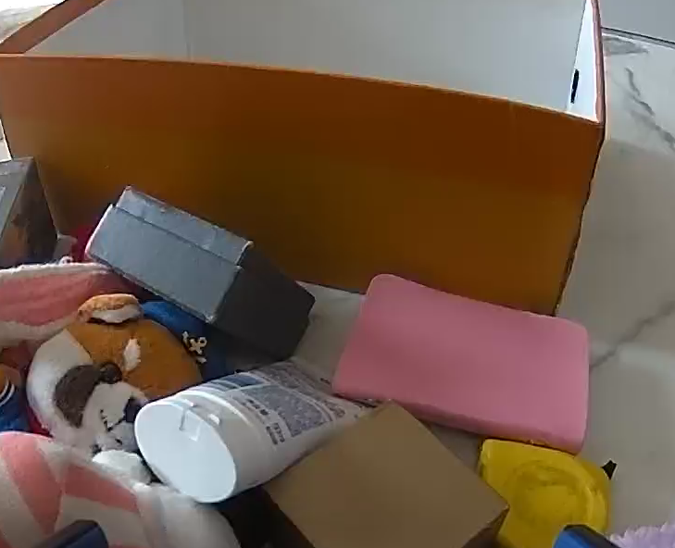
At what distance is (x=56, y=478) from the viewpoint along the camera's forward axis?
0.164 meters

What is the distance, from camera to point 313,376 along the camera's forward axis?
31.8 cm

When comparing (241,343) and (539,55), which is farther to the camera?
(539,55)

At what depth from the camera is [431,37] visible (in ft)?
1.537

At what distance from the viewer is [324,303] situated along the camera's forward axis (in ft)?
1.163

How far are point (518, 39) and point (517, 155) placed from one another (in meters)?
0.207

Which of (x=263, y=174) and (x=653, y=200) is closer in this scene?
(x=263, y=174)

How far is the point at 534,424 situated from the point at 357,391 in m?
0.077

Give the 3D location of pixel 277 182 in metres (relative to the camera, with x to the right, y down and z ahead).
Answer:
(-0.028, -0.043, 0.324)

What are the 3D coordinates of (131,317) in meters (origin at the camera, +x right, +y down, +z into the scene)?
(-0.083, 0.016, 0.273)

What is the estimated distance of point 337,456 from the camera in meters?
0.248

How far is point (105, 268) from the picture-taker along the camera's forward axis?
0.299 metres

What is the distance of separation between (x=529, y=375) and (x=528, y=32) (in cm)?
26.6

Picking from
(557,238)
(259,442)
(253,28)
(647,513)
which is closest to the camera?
(259,442)

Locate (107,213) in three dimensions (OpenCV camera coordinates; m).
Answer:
(-0.102, -0.029, 0.300)

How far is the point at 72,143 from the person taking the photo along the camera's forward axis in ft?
1.137

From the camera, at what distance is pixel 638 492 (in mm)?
272

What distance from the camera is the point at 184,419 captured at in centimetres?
22.3

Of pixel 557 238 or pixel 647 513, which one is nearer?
pixel 647 513

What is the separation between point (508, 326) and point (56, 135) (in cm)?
25.1

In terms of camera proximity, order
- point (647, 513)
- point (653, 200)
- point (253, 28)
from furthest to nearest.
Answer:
point (253, 28)
point (653, 200)
point (647, 513)

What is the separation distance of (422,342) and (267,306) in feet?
0.232

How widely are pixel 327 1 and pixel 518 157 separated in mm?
239
